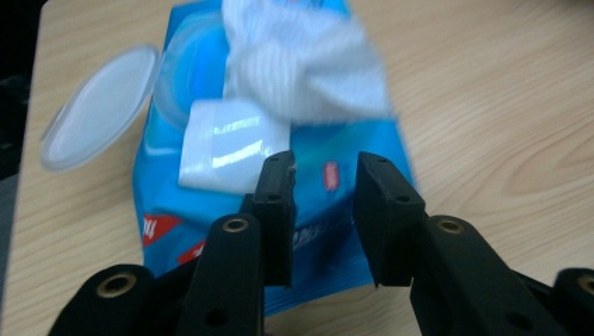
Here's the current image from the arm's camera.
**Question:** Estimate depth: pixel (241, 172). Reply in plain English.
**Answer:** The camera sees pixel (241, 172) at a depth of 111 mm.

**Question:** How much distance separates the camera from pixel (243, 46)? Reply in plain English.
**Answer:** From the viewpoint of this photo, pixel (243, 46) is 141 mm away.

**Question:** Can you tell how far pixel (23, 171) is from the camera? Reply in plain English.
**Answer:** Pixel (23, 171) has a depth from the camera of 227 mm.

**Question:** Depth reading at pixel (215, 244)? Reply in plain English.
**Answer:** Measured from the camera, pixel (215, 244) is 65 mm away.

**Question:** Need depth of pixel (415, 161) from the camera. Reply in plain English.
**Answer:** Seen from the camera, pixel (415, 161) lies at a depth of 184 mm.

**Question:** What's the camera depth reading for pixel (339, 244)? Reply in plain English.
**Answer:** The picture puts pixel (339, 244) at a depth of 117 mm.

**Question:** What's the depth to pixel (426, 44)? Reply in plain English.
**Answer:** In this image, the depth of pixel (426, 44) is roughly 242 mm.

